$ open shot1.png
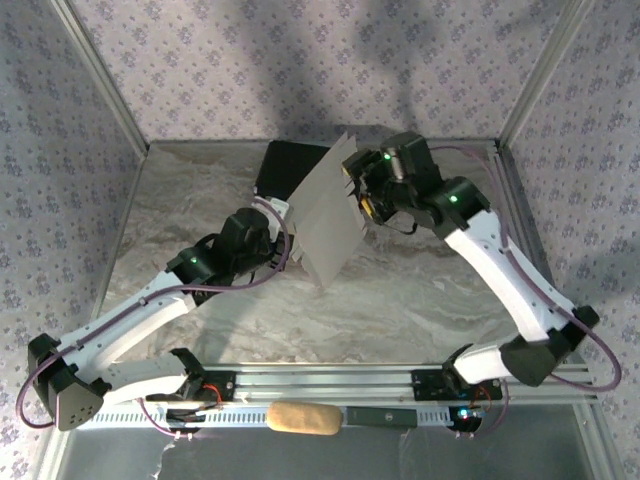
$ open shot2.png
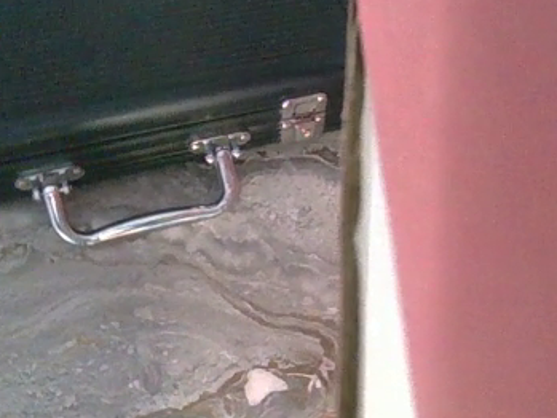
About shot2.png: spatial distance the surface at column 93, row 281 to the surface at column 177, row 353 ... 64 millimeters
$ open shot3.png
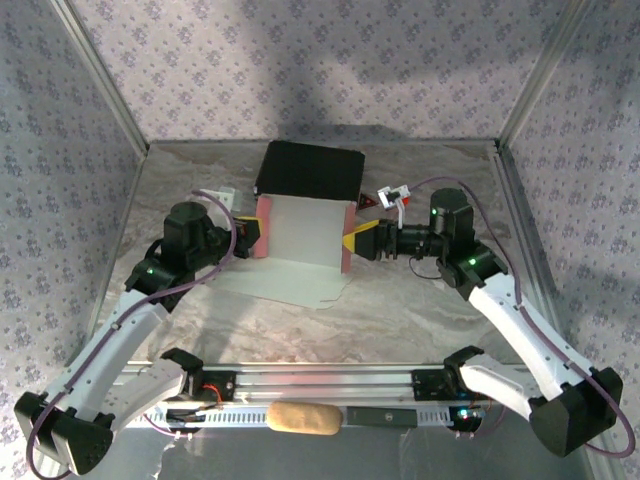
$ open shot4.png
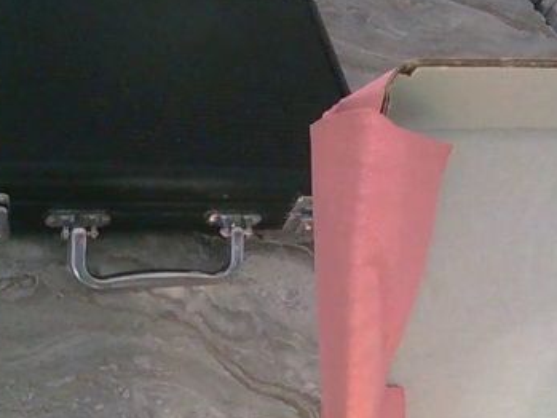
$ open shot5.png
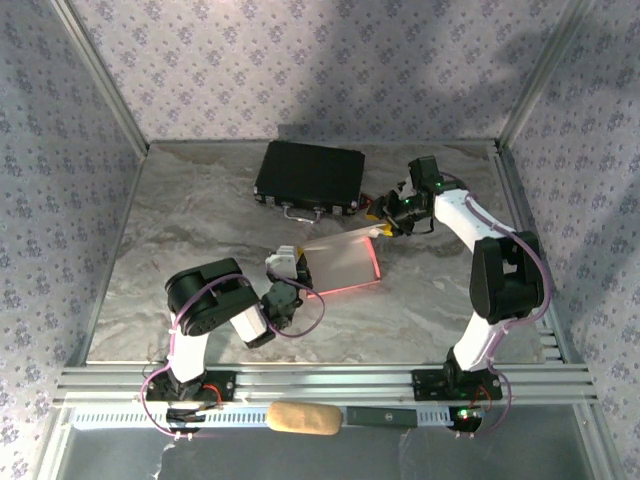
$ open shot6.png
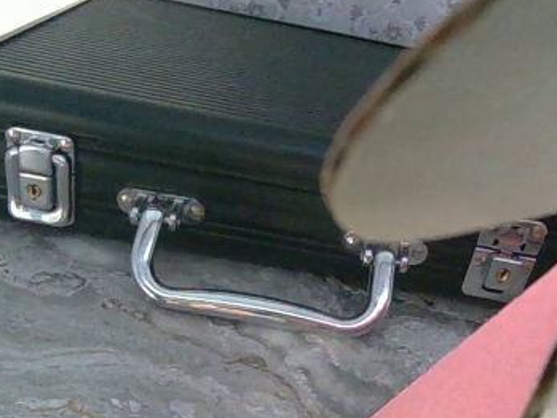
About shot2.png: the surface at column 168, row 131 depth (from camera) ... 355 millimeters
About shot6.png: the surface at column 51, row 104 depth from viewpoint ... 259 millimeters
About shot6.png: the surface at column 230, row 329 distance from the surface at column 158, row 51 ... 155 millimeters
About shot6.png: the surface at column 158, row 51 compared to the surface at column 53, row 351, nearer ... the surface at column 53, row 351
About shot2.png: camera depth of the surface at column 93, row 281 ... 356 millimeters
